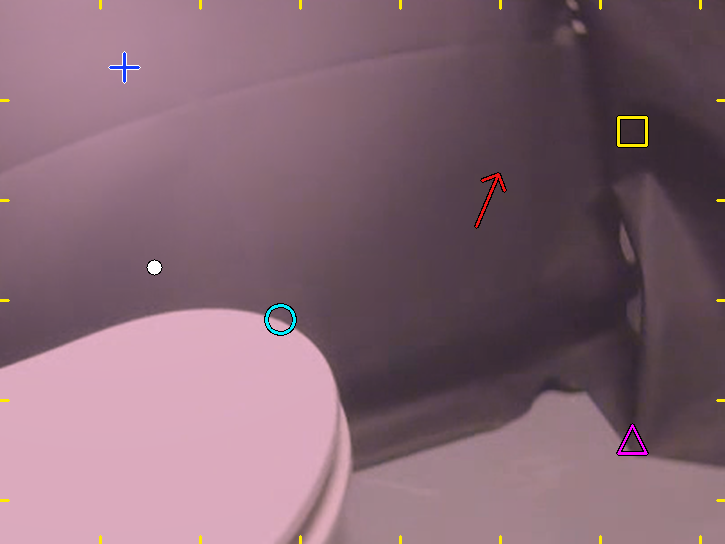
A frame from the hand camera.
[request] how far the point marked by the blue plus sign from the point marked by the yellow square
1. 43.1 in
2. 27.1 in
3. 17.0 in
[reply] 2.
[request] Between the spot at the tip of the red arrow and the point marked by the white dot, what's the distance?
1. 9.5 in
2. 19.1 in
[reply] 2.
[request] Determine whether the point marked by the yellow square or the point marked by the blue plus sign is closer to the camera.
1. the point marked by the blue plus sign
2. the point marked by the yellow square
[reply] 1.
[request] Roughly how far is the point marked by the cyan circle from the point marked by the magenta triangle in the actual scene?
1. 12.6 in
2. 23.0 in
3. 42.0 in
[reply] 2.
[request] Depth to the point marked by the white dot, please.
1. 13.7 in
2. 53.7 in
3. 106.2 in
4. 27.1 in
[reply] 4.
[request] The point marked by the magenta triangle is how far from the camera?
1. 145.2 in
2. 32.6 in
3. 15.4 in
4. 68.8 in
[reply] 2.
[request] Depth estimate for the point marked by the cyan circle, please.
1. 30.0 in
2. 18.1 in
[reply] 1.
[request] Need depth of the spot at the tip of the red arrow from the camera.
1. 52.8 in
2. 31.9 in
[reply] 2.
